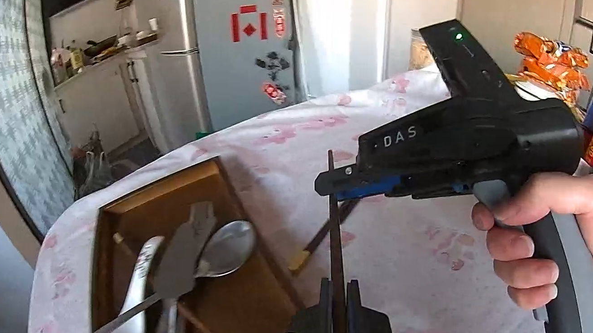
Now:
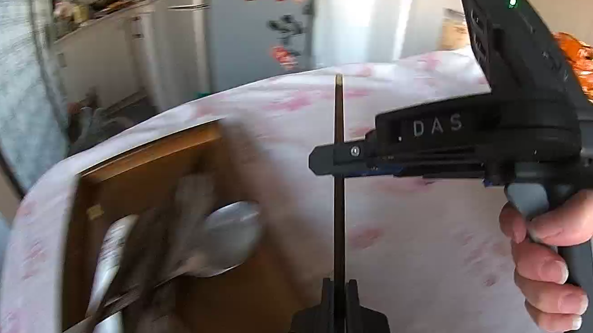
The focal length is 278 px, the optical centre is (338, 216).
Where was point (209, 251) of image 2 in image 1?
[214, 259]
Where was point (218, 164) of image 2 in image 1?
[220, 193]
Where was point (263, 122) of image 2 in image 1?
[255, 155]
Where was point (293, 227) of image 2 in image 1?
[284, 238]
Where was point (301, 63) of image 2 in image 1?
[290, 97]
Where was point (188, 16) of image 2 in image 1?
[180, 60]
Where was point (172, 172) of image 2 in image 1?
[181, 203]
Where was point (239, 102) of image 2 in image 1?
[234, 139]
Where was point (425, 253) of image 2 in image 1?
[397, 249]
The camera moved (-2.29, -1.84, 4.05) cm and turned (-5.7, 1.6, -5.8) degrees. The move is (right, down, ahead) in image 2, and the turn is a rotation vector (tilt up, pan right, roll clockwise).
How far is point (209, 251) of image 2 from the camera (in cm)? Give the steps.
Same point in image 1: (214, 259)
Lens distortion: too large to triangulate
Estimated depth: about 16.1 cm
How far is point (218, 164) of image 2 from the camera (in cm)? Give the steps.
Same point in image 1: (220, 193)
Lens distortion: too large to triangulate
Estimated depth: about 23.5 cm
